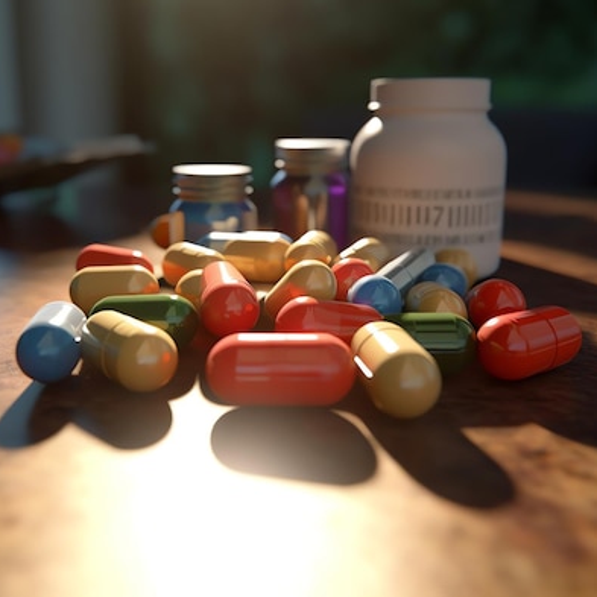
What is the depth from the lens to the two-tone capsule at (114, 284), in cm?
23.9
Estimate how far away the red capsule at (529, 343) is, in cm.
19.4
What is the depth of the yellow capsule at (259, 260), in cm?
27.4
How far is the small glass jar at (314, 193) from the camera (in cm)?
32.3
